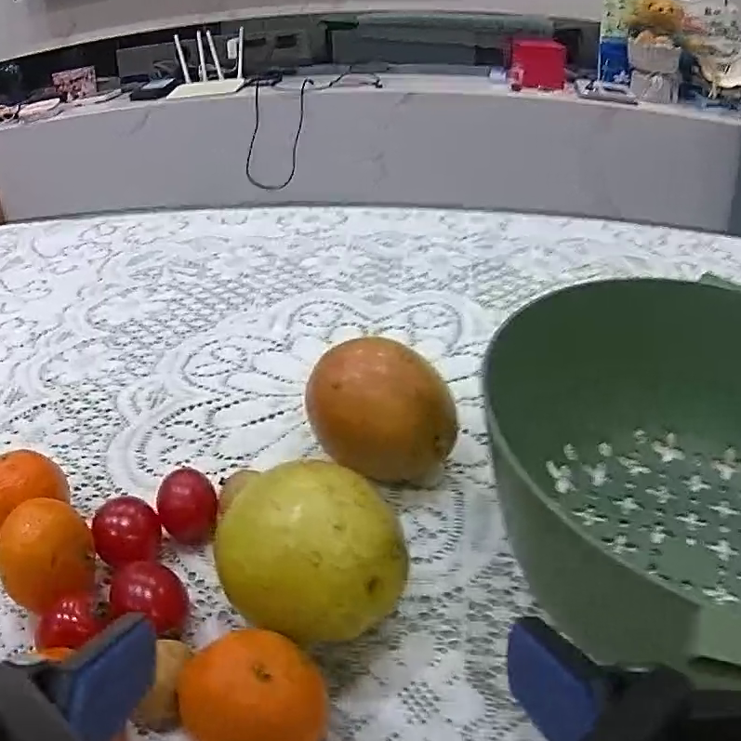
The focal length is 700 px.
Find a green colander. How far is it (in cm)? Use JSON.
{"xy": [729, 476], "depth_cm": 30.1}
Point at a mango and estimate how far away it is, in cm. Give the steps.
Position in the image: (378, 408)
Edges: (311, 372), (453, 448)
Span in the image = √((453 - 311)² + (448 - 372)²) = 161 px
Real span ≈ 6.9 cm
Depth = focal length · real span / span in the image = 700 · 6.9 / 161 = 30.0 cm
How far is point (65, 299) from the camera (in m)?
0.494
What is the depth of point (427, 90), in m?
1.514
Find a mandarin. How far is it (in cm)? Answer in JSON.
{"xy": [253, 700], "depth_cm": 19.6}
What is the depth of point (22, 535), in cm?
24.7
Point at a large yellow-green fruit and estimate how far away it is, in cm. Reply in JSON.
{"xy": [310, 551], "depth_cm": 21.6}
